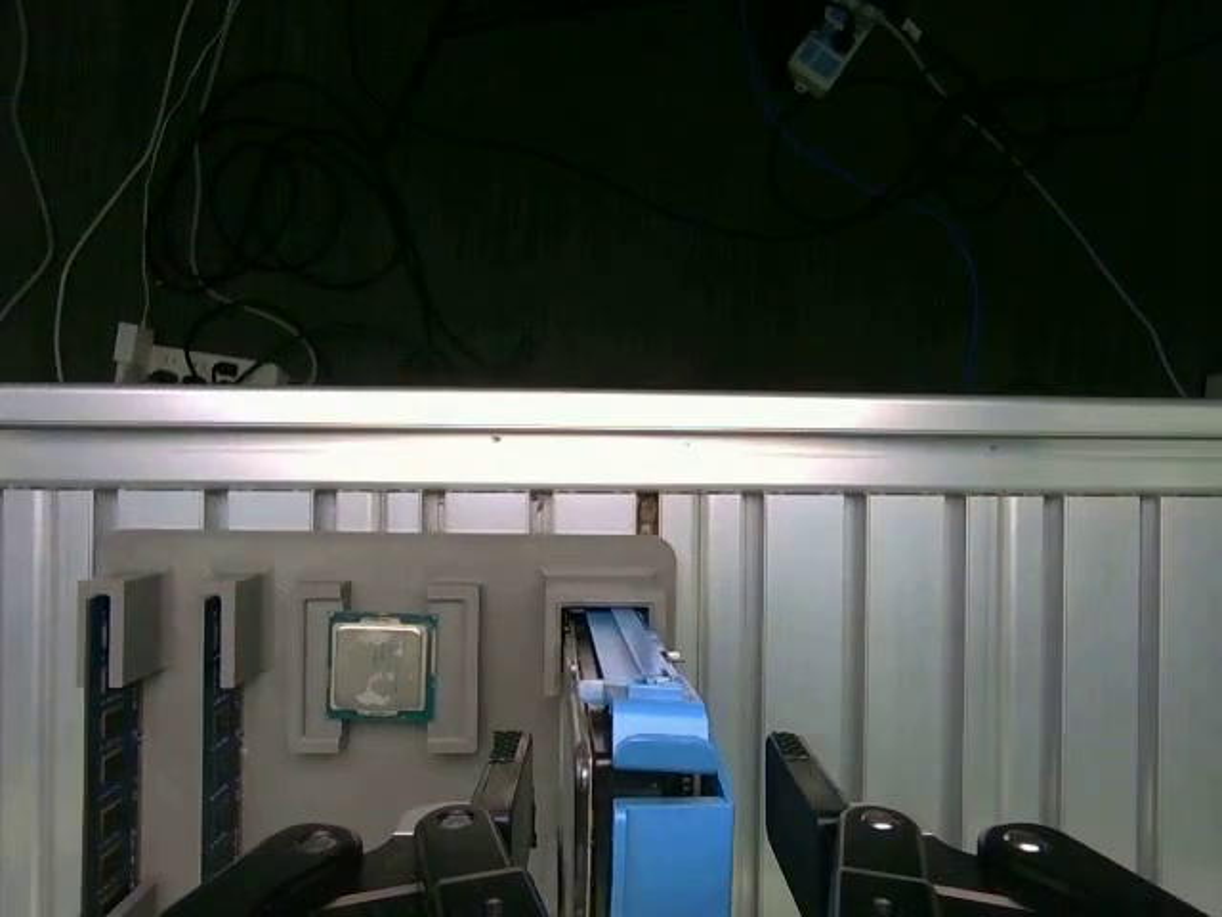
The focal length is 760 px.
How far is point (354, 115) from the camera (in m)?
1.092
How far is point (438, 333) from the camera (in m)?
1.098
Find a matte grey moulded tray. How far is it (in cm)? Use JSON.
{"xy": [497, 574], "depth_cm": 27.3}
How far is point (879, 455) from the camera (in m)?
0.289
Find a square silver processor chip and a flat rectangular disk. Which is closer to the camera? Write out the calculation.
Square silver processor chip: at (382, 667), depth ~ 25.9 cm
Flat rectangular disk: at (640, 765), depth ~ 12.3 cm
Compare the depths: 12.3 < 25.9
Closer: flat rectangular disk
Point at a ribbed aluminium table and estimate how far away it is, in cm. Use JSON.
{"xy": [955, 612], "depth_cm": 29.1}
